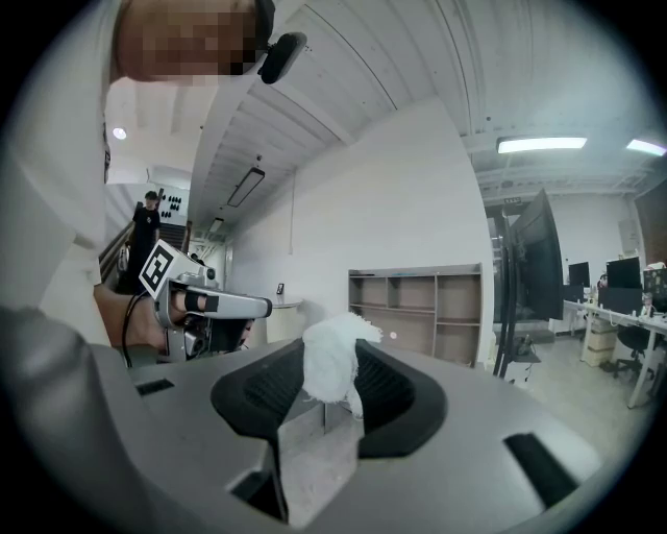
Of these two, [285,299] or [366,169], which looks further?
[285,299]

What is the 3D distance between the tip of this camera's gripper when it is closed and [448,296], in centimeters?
107.3

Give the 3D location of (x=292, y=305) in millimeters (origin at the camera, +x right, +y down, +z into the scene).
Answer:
(-395, 383, 1383)

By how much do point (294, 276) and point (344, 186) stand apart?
1.217 m

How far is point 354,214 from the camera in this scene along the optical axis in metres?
1.413

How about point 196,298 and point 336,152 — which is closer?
point 196,298

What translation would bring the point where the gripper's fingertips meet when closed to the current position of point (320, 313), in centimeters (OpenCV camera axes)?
(-15.2, 47.5, 149.6)

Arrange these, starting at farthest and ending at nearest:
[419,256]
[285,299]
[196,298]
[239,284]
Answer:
[239,284]
[285,299]
[419,256]
[196,298]

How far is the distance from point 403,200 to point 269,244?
2.123 m

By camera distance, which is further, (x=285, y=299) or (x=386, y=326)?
(x=285, y=299)

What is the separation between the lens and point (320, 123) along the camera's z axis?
1.454 meters

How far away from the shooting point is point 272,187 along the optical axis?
2662 millimetres

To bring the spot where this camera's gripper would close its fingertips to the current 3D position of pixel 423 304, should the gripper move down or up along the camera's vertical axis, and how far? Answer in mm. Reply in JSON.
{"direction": "down", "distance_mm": 227}

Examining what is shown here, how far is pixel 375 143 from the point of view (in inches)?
51.51

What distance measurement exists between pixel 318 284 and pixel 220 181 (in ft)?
8.590

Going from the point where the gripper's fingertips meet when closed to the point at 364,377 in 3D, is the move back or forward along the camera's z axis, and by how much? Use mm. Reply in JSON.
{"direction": "back", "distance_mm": 21}

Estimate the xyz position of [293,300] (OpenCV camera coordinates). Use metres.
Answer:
(-0.535, 0.479, 1.926)

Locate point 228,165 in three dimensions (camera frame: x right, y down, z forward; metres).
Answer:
(-1.656, -1.518, 1.926)

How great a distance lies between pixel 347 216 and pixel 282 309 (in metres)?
1.051

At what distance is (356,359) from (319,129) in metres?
2.215

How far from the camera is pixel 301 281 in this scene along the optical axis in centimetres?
183.9

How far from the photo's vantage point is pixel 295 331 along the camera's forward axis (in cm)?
146.3

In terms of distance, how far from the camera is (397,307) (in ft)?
3.414

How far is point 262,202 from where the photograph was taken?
291.4 centimetres

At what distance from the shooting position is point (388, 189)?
3.964 ft

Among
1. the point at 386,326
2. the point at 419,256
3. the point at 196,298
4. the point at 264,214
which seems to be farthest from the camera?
the point at 264,214

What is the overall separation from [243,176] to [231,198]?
43.1 cm
